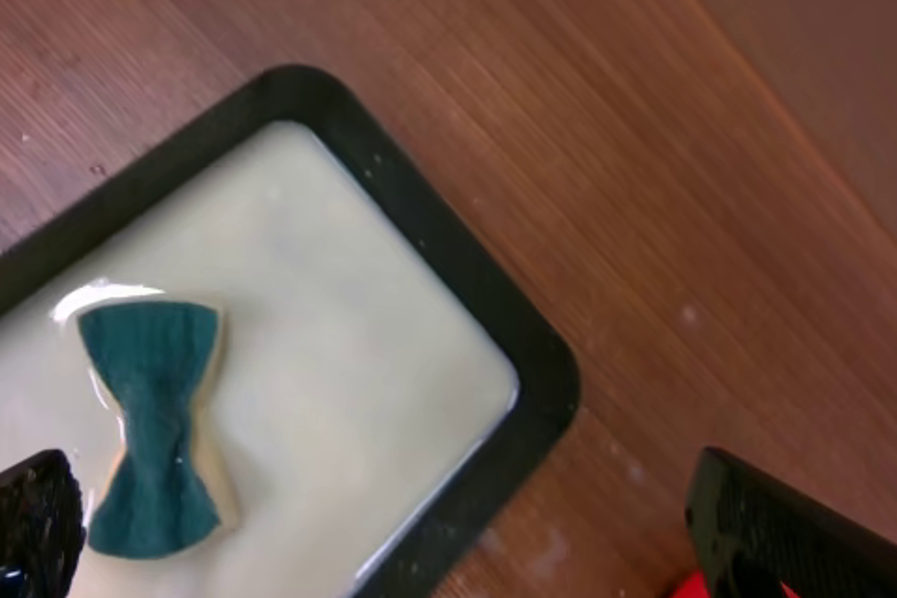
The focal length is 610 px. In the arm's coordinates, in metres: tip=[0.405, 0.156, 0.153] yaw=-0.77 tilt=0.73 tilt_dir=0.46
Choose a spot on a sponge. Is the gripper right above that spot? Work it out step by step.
Sponge: at (151, 339)
Going straight down, the gripper lands at: (267, 437)
Gap right in the image ≈ -0.045 m
Gap up in the image ≈ 0.035 m
Image right, in the arm's axes = (cos(yaw), sin(yaw)) = (cos(-0.77), sin(-0.77)) = (0.718, -0.696)
Image up, in the arm's axes = (-sin(yaw), cos(yaw)) = (0.696, 0.718)
Move = gap right × image right + gap up × image up = -0.045 × (0.718, -0.696) + 0.035 × (0.696, 0.718) = (-0.008, 0.056) m
New position = tip + move = (0.405, 0.156) + (-0.008, 0.056) = (0.397, 0.212) m
Distance to move = √((-0.008)² + 0.056²) = 0.057 m
Lined up (within 0.02 m)? 0.057 ≥ 0.02, so no
